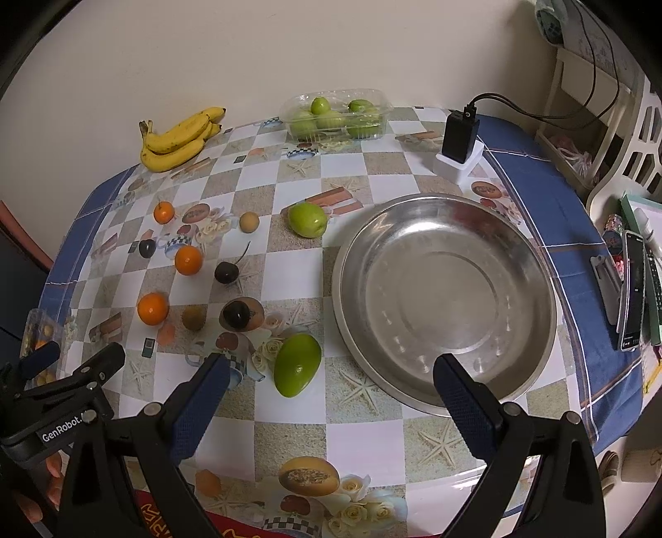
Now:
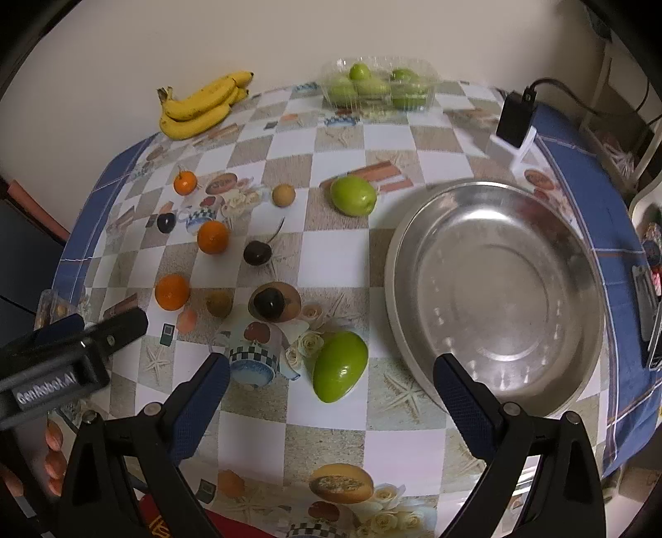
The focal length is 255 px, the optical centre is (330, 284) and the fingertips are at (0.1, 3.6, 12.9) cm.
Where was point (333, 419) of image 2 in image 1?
[296, 415]
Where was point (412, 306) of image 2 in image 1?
[361, 310]
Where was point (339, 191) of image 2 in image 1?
[295, 216]
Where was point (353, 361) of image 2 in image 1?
[308, 360]
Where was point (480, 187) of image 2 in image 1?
[422, 201]
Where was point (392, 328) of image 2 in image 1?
[340, 330]
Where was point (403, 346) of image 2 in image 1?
[351, 345]
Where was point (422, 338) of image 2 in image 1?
[371, 337]
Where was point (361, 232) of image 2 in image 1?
[316, 251]
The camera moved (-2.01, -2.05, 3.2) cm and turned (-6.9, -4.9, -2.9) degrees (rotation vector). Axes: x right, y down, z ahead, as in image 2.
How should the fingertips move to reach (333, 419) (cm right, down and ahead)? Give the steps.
Match in image 1: (296, 415)
Lens distortion: large, but it mostly cancels out here
With the camera's turn undone = (296, 415) rotated by (6.9, 4.9, 2.9) degrees = (314, 376)
Parallax in y = 376 - 419 = -43 px
Pixels from centre = 376 - 284 = 92 px
Depth = (focal length · move down - pixels from centre · move ahead) / parallax = (255 · (-2.05) - 92 · 3.2) / (-43) = (-522.75 - 294.4) / (-43) = -817.15 / (-43) = 19.0 cm
Right of the camera ≈ 0.3 cm
Down from the camera ≈ 11.2 cm
From the fingertips = (right, down, depth) - fingertips = (0.3, 11.2, 19.0) - (0.1, 3.6, 12.9) = (0.2, 7.6, 6.1) cm
Is that point where the fingertips would close? no
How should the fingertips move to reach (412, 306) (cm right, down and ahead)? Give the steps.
Match in image 1: (361, 310)
Lens distortion: too large to triangulate
Estimated depth ≈ 20.3 cm
Right of the camera ≈ 6.9 cm
Down from the camera ≈ 1.8 cm
From the fingertips = (right, down, depth) - fingertips = (6.9, 1.8, 20.3) - (0.1, 3.6, 12.9) = (6.8, -1.8, 7.4) cm
Is that point where the fingertips would close? no
